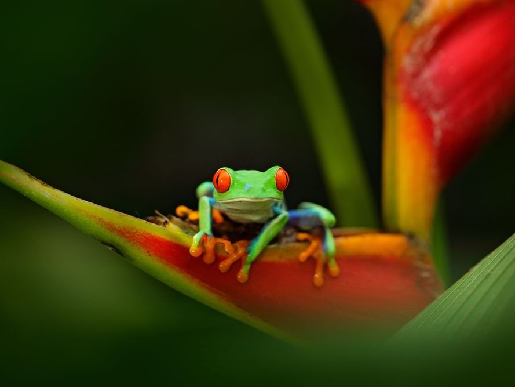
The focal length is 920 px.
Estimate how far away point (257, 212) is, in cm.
25.5
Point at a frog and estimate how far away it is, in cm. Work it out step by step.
Location: (263, 212)
Edge pixels: (182, 206), (334, 241)
Size in the image = sqrt((334 - 182)**2 + (241 - 206)**2) = 156 px
Physical size ~ 4.2 cm
Depth = focal length * physical size / size in the image = 920 * 4.2 / 156 = 24.8 cm
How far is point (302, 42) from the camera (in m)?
0.305
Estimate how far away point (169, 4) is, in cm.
36.4
